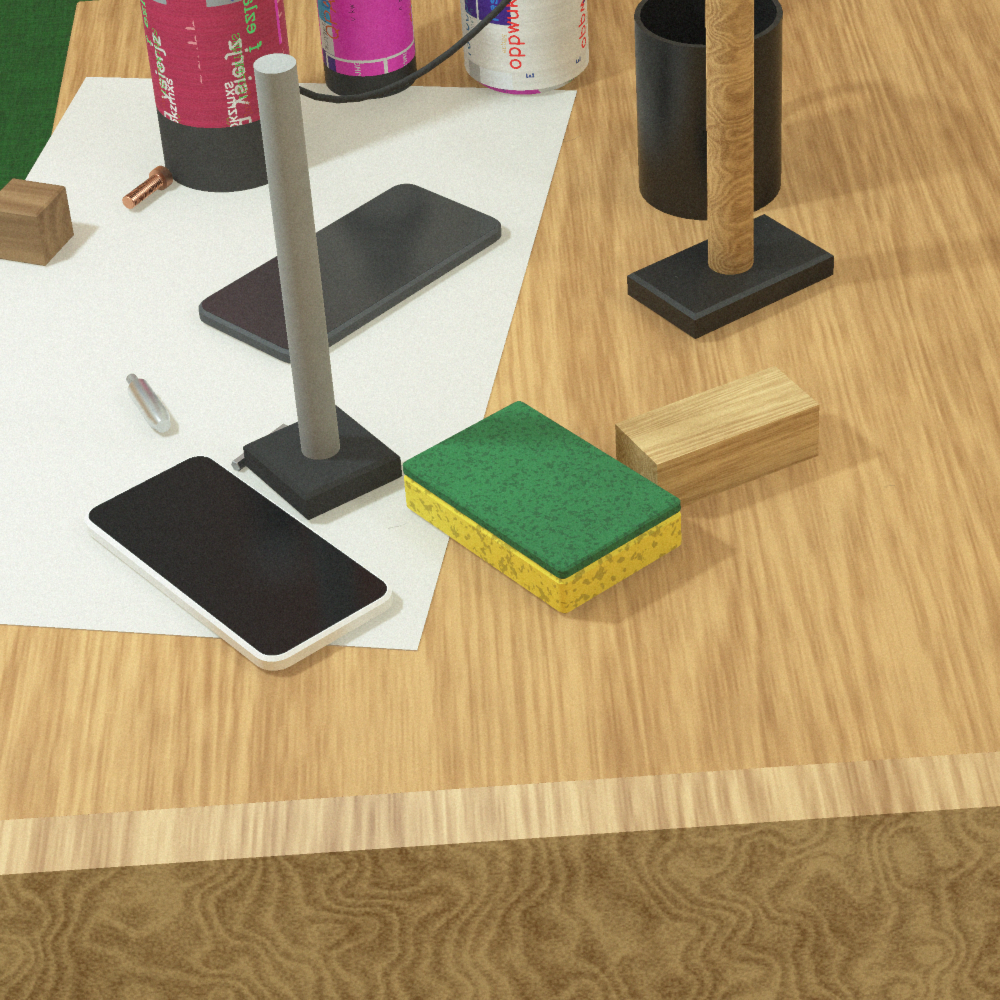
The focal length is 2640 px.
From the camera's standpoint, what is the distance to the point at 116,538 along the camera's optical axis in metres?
1.185

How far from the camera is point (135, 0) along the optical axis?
1639 mm

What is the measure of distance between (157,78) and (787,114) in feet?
1.150

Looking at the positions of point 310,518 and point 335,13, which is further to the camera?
point 335,13

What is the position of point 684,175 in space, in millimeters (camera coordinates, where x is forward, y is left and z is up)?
(1379, -96, 170)

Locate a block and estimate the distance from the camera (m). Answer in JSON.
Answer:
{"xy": [722, 436], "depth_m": 1.187}

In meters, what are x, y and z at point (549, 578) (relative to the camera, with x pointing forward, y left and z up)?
(1.130, -0.021, -0.034)

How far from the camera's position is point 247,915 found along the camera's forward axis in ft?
2.228

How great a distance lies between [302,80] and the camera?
154.2cm

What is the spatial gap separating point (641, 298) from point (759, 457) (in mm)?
155

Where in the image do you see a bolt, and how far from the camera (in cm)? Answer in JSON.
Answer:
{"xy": [149, 186], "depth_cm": 143.5}

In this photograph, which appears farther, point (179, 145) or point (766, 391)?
point (179, 145)

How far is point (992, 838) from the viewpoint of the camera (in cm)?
67.3

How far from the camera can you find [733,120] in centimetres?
126.7

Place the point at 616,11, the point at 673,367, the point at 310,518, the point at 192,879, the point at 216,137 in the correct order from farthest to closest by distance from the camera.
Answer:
1. the point at 616,11
2. the point at 216,137
3. the point at 673,367
4. the point at 310,518
5. the point at 192,879

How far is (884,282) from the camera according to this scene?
1.335m

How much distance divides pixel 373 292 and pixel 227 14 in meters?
0.174

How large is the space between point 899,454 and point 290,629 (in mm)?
298

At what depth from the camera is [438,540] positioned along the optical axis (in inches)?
46.62
